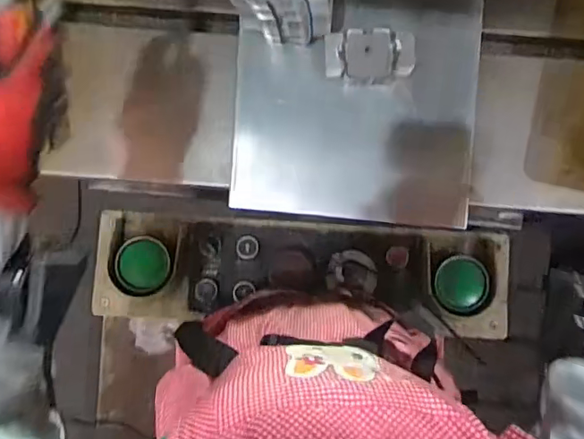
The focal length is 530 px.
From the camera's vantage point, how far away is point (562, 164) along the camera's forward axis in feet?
1.922

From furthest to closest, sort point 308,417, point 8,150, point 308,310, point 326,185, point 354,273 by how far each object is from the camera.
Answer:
point 354,273 → point 326,185 → point 308,310 → point 8,150 → point 308,417

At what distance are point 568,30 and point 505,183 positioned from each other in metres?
0.178

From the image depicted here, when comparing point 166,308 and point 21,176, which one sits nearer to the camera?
point 21,176

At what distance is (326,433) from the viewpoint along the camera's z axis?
29.0cm

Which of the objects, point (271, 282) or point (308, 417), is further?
point (271, 282)

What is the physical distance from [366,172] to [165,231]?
1.009 ft

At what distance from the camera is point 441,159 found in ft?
1.933

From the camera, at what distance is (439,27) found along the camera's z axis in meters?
0.573

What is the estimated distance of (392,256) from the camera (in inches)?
28.18

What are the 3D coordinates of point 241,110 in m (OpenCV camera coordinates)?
(-0.056, -0.121, 0.594)

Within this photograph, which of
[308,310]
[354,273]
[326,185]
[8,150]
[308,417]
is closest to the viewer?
[308,417]

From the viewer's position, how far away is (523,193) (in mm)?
584

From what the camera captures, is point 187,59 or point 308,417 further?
point 187,59

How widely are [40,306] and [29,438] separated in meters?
0.100

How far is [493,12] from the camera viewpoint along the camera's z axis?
574 millimetres

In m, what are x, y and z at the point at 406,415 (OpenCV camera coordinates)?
(0.066, 0.113, 0.306)

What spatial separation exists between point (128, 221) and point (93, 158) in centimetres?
15.4

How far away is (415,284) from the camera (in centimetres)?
71.6

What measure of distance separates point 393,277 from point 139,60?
0.414 meters

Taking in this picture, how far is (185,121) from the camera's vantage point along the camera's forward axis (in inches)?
23.73

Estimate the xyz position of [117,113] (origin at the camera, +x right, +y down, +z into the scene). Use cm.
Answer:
(-19.5, -11.8, 60.3)

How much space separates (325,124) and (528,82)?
0.230 meters
